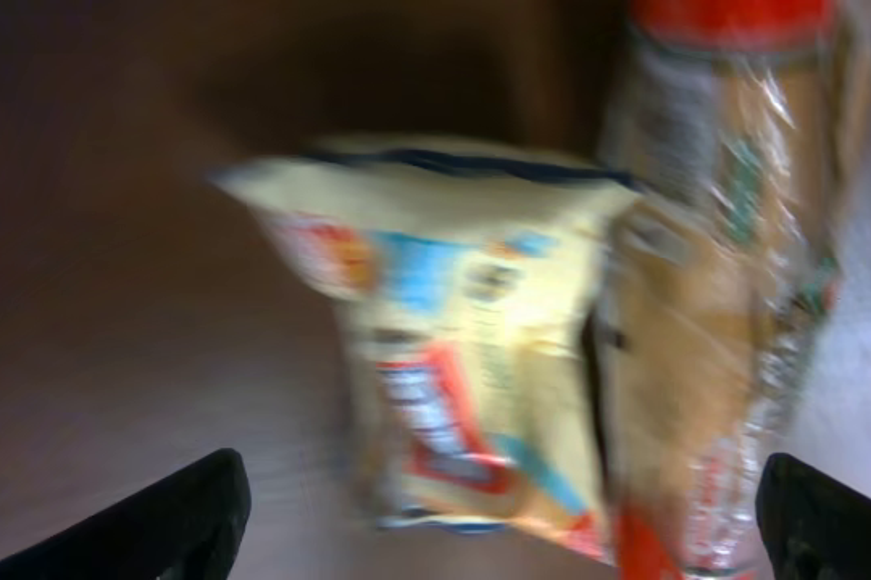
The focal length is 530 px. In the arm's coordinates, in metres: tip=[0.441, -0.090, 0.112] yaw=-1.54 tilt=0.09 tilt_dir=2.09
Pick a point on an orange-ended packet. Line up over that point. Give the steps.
Orange-ended packet: at (731, 290)
Spot straight below the gripper: (528, 238)
Gap right in the picture ≈ 0.055 m
Gap up in the picture ≈ 0.011 m (as if seen from straight overhead; perspective puts the point's pixel below the landing spot)
Picture right, in the arm's axes = (cos(yaw), sin(yaw)) = (cos(-1.54), sin(-1.54)) = (0.031, -1.000)
Picture up, in the arm's axes = (-sin(yaw), cos(yaw)) = (1.000, 0.031)
Move = gap right · picture right + gap up · picture up = 0.055 · (0.031, -1.000) + 0.011 · (1.000, 0.031) = (0.013, -0.055) m
Target = tip + move = (0.441, -0.090) + (0.013, -0.055) = (0.454, -0.145) m
Length of the move = √(0.013² + (-0.055)²) = 0.057 m
Lined up before moving (within 0.02 m)? 0.057 ≥ 0.02, so no
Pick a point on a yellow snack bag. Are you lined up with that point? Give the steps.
Yellow snack bag: at (457, 323)
Spot straight below the gripper: (528, 238)
Gap right in the picture ≈ -0.019 m
Gap up in the picture ≈ -0.009 m
Picture right, in the arm's axes = (cos(yaw), sin(yaw)) = (cos(-1.54), sin(-1.54)) = (0.031, -1.000)
Picture up, in the arm's axes = (-sin(yaw), cos(yaw)) = (1.000, 0.031)
Move = gap right · picture right + gap up · picture up = -0.019 · (0.031, -1.000) + (-0.009) · (1.000, 0.031) = (-0.010, 0.019) m
Target = tip + move = (0.441, -0.090) + (-0.010, 0.019) = (0.431, -0.071) m
Length of the move = √((-0.010)² + 0.019²) = 0.021 m
Lined up (within 0.02 m)? 0.021 ≥ 0.02, so no
